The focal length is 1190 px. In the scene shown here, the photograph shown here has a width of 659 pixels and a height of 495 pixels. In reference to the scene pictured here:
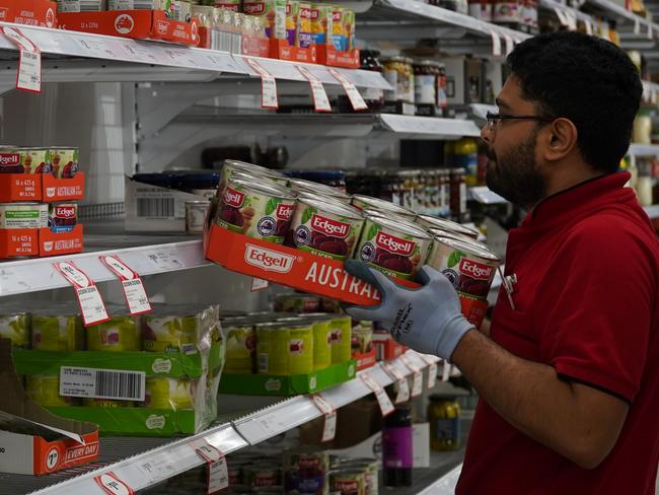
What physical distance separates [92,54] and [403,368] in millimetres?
1894

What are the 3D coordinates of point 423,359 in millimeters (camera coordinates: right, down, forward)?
(306, 366, 3898)

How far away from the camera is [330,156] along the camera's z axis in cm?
507

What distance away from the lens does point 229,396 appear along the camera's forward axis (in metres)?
3.06

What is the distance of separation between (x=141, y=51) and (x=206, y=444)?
86 centimetres

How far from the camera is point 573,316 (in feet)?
6.57

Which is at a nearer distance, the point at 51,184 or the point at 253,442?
the point at 51,184

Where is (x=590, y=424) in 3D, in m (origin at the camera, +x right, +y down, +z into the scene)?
(0.43, 0.29, 1.99)

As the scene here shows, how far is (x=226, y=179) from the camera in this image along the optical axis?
7.65 feet

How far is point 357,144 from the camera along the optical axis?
17.4 ft

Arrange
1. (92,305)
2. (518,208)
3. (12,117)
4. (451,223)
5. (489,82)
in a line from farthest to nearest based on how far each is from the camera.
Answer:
1. (518,208)
2. (489,82)
3. (12,117)
4. (451,223)
5. (92,305)

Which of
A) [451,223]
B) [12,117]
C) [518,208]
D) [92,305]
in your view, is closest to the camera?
[92,305]

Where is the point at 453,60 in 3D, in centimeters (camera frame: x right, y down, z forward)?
(48, -73, 465)

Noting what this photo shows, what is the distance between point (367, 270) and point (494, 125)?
0.38 meters

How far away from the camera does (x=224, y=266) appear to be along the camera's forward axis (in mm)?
2342

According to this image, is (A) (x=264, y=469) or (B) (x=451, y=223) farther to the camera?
(A) (x=264, y=469)

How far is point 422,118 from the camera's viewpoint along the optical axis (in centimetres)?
393

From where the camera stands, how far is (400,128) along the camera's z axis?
3668 millimetres

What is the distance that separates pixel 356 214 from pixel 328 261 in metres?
0.11

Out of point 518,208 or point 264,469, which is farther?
point 518,208

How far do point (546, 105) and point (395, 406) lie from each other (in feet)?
7.02

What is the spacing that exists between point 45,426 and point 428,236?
0.81 m

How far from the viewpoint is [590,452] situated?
2014mm
